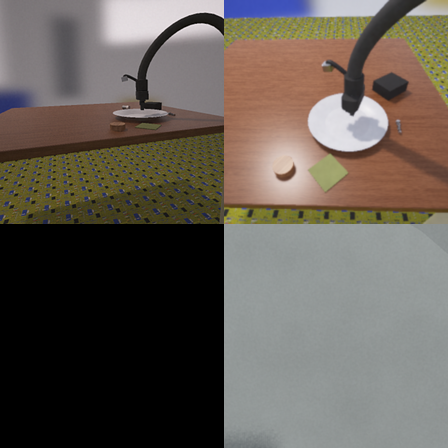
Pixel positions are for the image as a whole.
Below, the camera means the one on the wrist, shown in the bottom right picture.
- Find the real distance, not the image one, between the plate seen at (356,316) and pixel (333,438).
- Straight line: 43 mm.
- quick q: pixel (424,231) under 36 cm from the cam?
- yes
